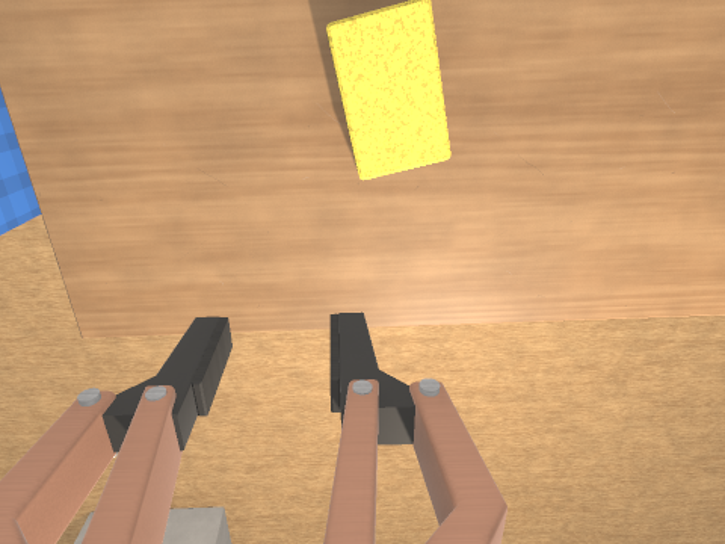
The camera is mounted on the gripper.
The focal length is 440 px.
**Is pixel (373, 6) less than 60 cm away from where the picture was taken? Reply YES or NO.**
YES

**Is pixel (429, 517) less than 400 cm away from where the picture was taken? Reply YES or NO.**
YES

**Is the sponge at pixel (391, 88) less than 50 cm away from where the picture was taken? Reply YES or NO.**
YES

**Is pixel (579, 520) less than 80 cm away from where the picture was taken? Reply YES or NO.**
NO

**Is pixel (65, 21) less than 20 cm away from where the picture was taken? Reply YES or NO.**
NO

**Is pixel (206, 68) less than 54 cm away from where the picture was taken? Reply YES or NO.**
YES

**At what distance from the camera does pixel (277, 118) appear? (Unit: cm)**
28.4

